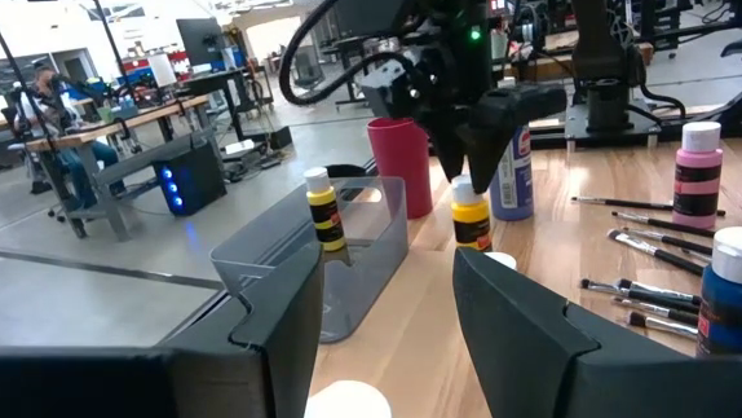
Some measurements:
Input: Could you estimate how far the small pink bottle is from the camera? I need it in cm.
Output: about 37.5 cm
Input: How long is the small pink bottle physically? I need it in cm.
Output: about 10.2 cm
